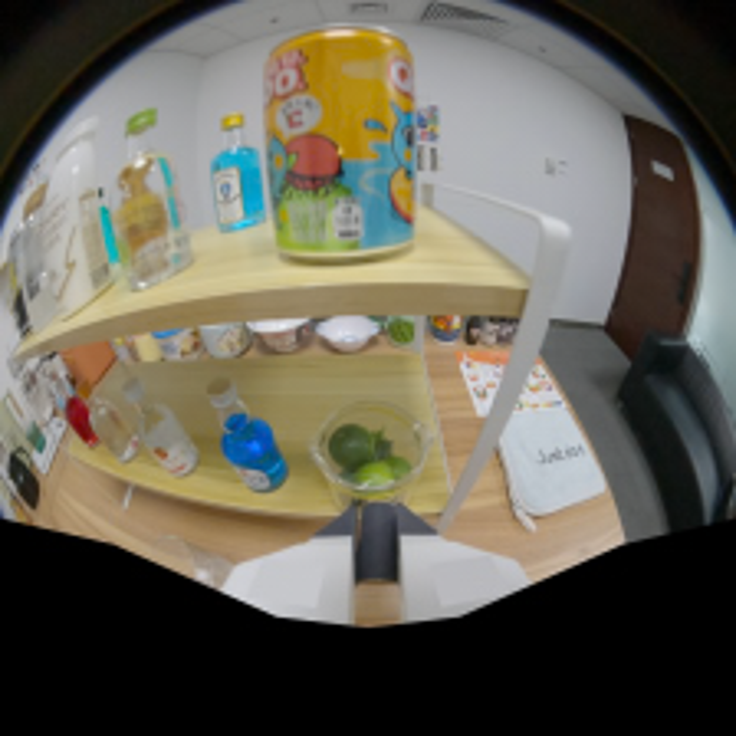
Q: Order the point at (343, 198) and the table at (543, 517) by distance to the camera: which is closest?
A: the point at (343, 198)
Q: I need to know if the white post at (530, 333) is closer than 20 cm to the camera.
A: yes
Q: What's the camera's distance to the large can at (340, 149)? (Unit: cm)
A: about 6.4 cm
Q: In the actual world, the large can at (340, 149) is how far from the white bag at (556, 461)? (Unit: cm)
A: about 46.4 cm
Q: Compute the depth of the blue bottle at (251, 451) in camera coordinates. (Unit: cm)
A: about 17.1 cm
